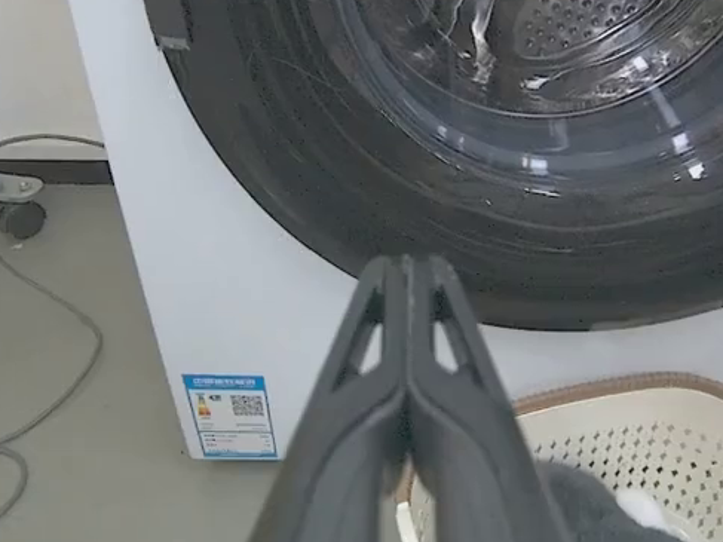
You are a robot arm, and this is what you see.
What's the straight distance from pixel (46, 12) over to the white washing machine near (147, 211)?
=> Approximately 63.5 cm.
What's the straight distance from pixel (107, 369) over to pixel (588, 474)?
=> Approximately 53.4 cm.
What's the straight distance from pixel (104, 404) over to pixel (263, 458)?
=> Approximately 21.8 cm.
